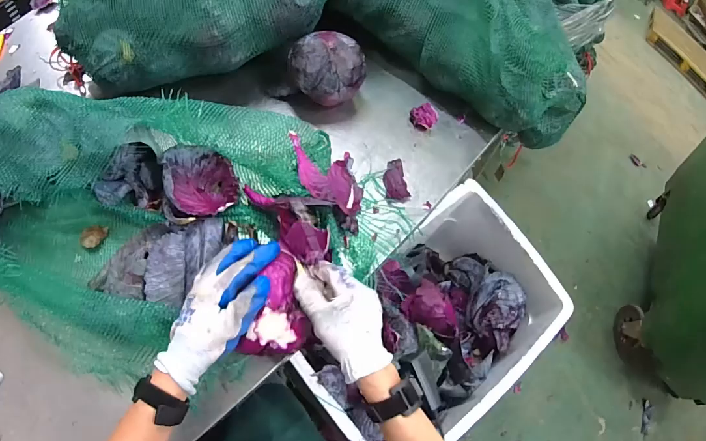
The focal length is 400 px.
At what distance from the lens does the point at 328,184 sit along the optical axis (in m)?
0.59

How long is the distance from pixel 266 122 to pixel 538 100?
0.49 metres

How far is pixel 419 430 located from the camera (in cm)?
36.5

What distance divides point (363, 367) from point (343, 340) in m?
0.04

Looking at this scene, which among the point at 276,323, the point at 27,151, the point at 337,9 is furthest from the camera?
the point at 337,9

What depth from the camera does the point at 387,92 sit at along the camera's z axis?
0.75 meters

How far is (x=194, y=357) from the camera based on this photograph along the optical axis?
0.35 meters

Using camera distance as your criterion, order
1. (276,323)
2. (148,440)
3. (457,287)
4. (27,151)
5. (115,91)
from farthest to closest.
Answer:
(457,287), (115,91), (27,151), (276,323), (148,440)

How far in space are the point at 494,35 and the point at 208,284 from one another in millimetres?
615

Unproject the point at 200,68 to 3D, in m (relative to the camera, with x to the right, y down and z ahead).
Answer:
(-0.261, -0.271, 0.631)

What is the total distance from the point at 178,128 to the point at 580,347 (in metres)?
1.71

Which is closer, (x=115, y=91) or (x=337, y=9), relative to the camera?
(x=115, y=91)

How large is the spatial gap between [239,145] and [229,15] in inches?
8.69

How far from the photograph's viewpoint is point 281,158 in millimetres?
583

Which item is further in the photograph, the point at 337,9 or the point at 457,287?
the point at 457,287

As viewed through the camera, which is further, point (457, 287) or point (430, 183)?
point (457, 287)

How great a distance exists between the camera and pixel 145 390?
1.096 ft

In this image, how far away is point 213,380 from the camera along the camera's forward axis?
1.524 feet

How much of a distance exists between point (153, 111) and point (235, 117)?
12.4 cm

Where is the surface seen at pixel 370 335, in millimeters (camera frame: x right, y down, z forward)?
(18, 114, 389)

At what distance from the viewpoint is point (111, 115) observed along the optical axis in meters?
0.50

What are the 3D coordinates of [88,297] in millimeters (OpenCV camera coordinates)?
(-339, 100, 427)

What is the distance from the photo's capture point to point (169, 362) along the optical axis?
13.55 inches
